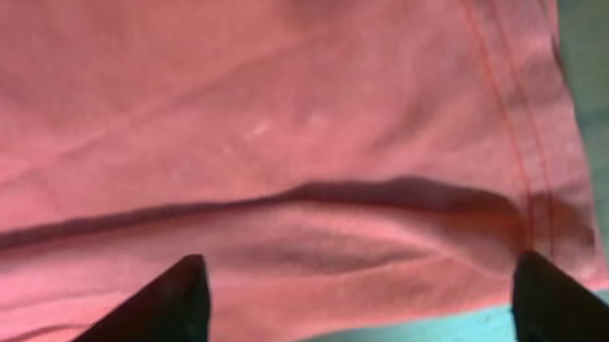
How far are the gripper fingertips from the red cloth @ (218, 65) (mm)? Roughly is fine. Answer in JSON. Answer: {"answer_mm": 84}
